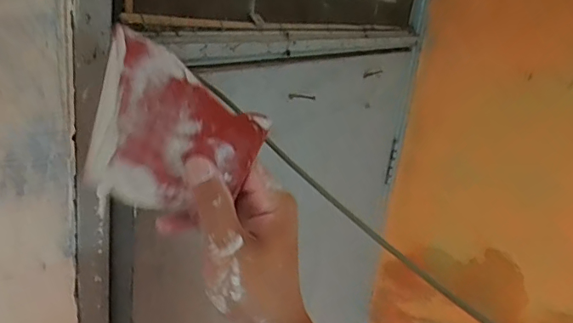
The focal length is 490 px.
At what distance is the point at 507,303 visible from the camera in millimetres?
1186

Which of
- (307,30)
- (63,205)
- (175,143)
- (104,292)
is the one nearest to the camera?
(175,143)

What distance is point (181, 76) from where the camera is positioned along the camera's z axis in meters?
0.293

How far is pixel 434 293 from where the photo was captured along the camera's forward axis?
4.021 ft

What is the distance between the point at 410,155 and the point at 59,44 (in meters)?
1.336

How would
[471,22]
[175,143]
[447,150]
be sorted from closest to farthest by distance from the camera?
[175,143] → [471,22] → [447,150]

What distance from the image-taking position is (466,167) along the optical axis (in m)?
1.363

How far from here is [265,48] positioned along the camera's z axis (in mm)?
559

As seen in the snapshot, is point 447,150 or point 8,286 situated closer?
point 8,286

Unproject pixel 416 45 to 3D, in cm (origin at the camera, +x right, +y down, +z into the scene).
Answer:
(29.4, -26.3, 110.9)

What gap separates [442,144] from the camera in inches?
55.14

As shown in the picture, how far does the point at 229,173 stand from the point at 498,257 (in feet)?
3.324

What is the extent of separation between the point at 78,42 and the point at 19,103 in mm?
60

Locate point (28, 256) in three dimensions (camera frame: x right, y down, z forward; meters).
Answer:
(-0.184, 0.068, 0.350)

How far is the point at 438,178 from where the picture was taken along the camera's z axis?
1.502m

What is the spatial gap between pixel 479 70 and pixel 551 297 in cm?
52.5

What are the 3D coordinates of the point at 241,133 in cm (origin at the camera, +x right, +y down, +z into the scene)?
(-2.8, -1.7, 30.4)

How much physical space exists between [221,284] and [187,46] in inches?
9.29

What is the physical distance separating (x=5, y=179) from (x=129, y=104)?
0.315ft

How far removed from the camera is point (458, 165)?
1.383m

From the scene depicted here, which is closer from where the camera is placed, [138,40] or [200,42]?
[138,40]

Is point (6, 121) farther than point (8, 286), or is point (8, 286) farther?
point (8, 286)

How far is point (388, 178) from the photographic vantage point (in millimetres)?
1189
